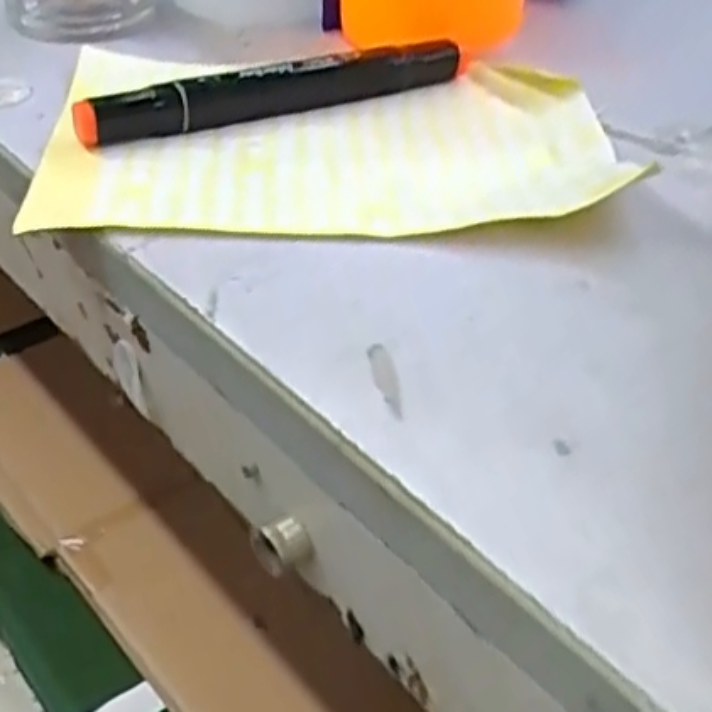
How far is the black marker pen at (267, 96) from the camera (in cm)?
33.8
